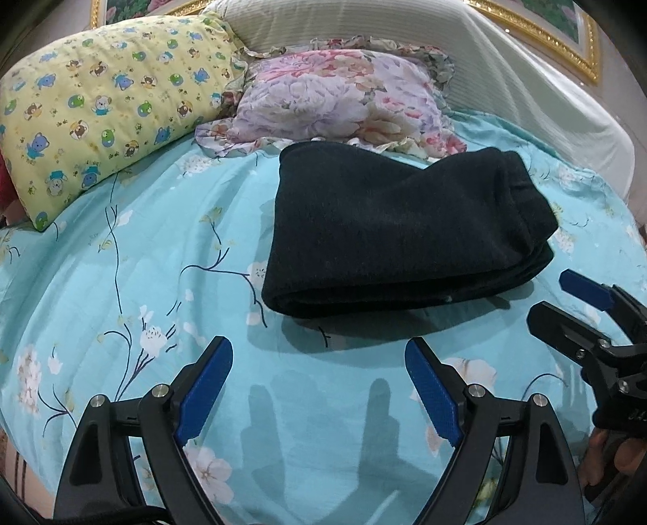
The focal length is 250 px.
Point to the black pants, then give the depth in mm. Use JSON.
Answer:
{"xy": [400, 234], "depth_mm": 126}

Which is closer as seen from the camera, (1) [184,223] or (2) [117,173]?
(1) [184,223]

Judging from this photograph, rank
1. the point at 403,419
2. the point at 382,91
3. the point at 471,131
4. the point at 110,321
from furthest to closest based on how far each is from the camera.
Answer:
the point at 471,131 → the point at 382,91 → the point at 110,321 → the point at 403,419

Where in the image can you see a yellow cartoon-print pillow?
[101, 108]

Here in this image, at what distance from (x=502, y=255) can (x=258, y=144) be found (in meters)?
0.344

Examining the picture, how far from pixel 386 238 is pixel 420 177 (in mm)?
65

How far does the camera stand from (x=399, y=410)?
12.1 cm

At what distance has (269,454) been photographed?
0.339 feet

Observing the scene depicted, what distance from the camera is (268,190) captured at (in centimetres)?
27.2

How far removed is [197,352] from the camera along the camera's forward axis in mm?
135

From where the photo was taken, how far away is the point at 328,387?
13.2 cm

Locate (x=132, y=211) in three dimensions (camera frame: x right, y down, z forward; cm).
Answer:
(-22.6, -7.7, 23.8)

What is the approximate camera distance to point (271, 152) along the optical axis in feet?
1.101

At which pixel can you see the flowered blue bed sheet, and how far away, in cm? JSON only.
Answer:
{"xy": [121, 291], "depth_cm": 16.9}

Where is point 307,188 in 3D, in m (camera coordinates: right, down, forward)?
(-0.006, -0.053, 0.150)

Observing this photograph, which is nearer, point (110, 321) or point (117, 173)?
point (110, 321)

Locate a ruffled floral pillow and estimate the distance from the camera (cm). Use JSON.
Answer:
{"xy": [344, 105], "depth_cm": 32.8}

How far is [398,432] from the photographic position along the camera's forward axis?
4.41 inches

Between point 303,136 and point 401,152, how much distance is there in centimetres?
15.8

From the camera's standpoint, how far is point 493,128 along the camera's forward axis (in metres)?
0.367

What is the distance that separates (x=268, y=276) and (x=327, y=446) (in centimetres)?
9.8
